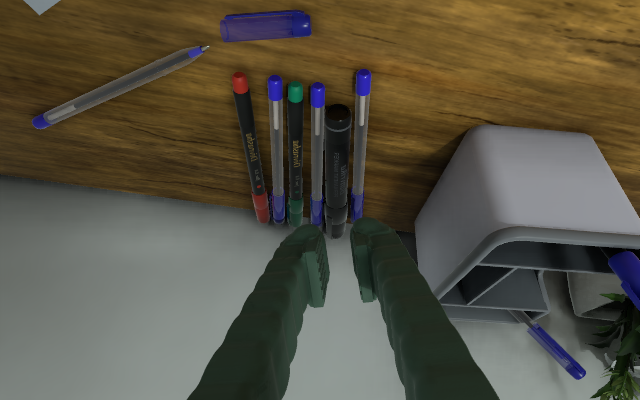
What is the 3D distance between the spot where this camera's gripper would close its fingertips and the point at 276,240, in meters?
0.089

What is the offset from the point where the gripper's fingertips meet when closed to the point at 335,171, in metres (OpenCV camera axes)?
(-0.002, -0.053, 0.007)

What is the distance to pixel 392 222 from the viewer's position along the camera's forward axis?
1.048ft

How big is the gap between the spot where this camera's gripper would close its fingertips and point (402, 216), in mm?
100

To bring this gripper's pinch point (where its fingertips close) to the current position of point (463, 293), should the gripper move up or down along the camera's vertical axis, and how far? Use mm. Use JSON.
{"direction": "down", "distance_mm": 31}

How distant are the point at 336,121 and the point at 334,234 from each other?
12.5 centimetres

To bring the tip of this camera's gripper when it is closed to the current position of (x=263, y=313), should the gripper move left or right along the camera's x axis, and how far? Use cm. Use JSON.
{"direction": "left", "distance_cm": 3.3}

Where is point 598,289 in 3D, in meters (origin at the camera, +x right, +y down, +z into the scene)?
(0.225, 0.072, 0.299)

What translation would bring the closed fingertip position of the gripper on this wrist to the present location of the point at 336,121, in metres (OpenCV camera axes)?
(-0.003, -0.077, -0.027)

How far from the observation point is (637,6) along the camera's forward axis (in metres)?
0.161

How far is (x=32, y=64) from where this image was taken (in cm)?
19.8

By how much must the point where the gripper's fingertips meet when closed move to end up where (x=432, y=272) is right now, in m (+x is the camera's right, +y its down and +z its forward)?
(0.066, 0.016, 0.027)

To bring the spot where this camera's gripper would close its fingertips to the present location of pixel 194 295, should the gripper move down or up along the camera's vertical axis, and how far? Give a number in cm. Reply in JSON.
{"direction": "down", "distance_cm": 3.5}

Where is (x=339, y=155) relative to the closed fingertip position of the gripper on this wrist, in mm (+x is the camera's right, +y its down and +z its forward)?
(0, -61, -5)

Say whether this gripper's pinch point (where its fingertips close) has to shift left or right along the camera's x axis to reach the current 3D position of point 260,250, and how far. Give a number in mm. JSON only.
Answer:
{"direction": "left", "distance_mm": 60}

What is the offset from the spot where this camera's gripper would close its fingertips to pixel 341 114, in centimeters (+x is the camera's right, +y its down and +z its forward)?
(0.0, -8.2, -2.3)

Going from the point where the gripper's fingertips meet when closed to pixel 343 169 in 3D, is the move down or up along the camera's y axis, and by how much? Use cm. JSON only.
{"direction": "up", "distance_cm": 5.4}

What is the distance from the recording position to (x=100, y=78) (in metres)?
0.204
